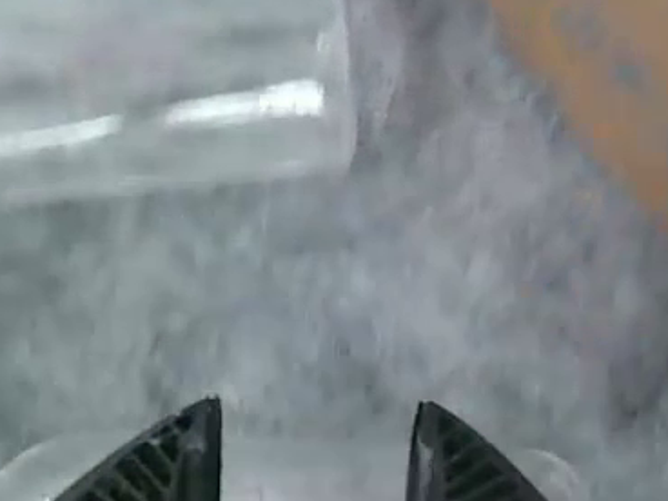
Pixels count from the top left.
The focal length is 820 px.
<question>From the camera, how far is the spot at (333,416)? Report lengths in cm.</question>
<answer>15.7</answer>
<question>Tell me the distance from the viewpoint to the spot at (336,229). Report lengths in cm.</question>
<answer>15.7</answer>
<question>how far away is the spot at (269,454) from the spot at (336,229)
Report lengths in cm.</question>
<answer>4.5</answer>
